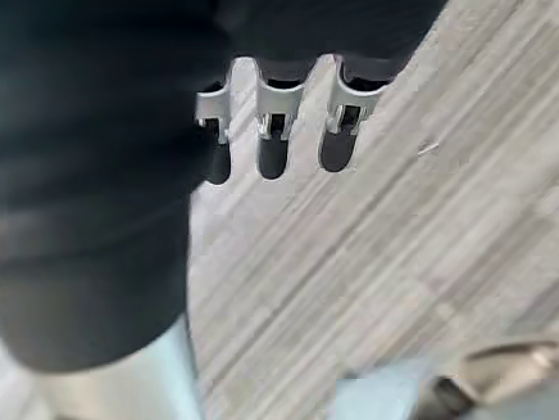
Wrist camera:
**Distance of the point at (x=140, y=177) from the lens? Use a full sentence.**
The point at (x=140, y=177) lies at roughly 52 mm from the camera.

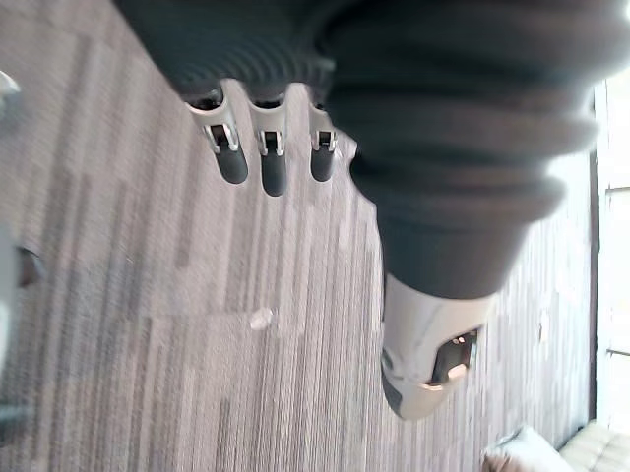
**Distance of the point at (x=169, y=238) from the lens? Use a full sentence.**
The point at (x=169, y=238) lies at roughly 547 mm from the camera.

